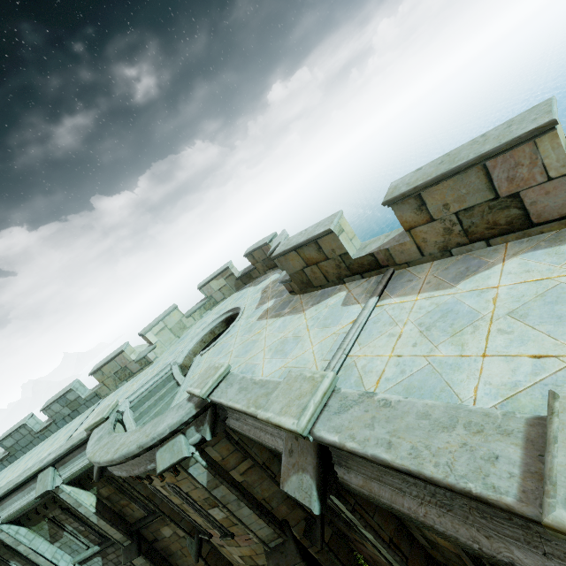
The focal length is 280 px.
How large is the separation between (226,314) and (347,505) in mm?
9732

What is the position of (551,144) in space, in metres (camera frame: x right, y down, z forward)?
(3.27, -1.69, 3.45)

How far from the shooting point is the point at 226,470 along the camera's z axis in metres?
7.32

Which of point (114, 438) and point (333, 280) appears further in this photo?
point (114, 438)

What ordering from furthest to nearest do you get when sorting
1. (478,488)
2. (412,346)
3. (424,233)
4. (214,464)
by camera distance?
(214,464)
(424,233)
(412,346)
(478,488)

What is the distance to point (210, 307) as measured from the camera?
15.6 m

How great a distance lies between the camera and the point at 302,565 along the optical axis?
24.8 ft

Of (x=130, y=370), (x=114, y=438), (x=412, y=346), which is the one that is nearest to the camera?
(x=412, y=346)

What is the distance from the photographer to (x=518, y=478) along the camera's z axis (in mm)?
1961

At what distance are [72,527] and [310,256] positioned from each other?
1545 cm

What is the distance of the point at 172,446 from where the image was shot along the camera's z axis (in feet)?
21.5

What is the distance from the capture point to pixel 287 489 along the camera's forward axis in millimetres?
3926

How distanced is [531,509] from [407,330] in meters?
2.51

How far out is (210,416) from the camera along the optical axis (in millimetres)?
6531

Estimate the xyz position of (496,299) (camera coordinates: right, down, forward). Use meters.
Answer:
(2.72, 0.21, 3.61)

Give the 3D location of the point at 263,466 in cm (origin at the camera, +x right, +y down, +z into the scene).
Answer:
(-48, 465, 716)

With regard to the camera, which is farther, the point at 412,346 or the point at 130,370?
the point at 130,370

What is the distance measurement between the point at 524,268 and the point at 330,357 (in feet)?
9.89

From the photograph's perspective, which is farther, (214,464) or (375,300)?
(214,464)

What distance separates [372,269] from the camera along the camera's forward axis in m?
6.26

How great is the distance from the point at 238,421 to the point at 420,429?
4.55 meters

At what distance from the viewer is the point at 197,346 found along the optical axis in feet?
41.5

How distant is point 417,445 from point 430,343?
1490 mm
